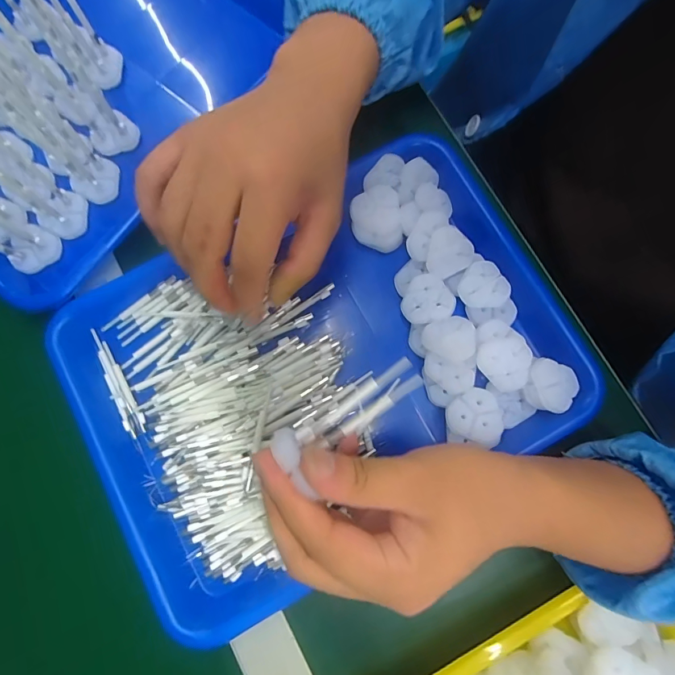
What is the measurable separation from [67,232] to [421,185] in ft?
0.914

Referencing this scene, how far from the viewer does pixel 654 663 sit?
0.790 feet

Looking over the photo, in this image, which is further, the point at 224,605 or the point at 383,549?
the point at 224,605

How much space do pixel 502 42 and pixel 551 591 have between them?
0.394 m

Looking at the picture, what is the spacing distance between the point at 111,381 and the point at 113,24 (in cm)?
31.4

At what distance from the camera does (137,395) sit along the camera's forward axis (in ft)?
0.962

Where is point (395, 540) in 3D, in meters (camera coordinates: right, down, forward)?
(0.026, 0.092, 0.180)

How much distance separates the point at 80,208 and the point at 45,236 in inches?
1.35

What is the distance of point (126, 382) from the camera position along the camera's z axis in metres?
0.291

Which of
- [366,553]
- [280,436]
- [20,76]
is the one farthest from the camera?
[20,76]

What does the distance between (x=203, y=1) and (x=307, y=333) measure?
34.4cm

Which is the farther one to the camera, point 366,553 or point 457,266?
point 457,266

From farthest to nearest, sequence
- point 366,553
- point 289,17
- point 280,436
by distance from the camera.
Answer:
point 289,17, point 280,436, point 366,553

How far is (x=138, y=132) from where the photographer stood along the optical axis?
1.094 feet

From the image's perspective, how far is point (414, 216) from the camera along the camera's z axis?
0.302 metres

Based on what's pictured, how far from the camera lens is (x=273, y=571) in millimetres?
270

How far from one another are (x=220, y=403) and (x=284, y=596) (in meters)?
0.131

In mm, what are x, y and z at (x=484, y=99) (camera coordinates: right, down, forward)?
(135, -218, 366)

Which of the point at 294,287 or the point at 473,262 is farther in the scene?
the point at 473,262

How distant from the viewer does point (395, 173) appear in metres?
0.310

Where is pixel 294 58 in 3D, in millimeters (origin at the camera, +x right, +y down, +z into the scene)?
(-26, -171, 245)

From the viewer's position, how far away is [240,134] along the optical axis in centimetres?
20.8

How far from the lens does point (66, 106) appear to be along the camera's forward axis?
332 millimetres
